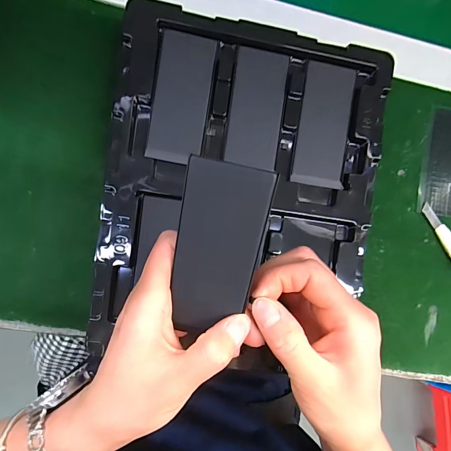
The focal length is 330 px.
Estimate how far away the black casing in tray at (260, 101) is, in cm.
27.0
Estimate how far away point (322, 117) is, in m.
0.275
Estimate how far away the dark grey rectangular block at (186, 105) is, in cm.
26.2
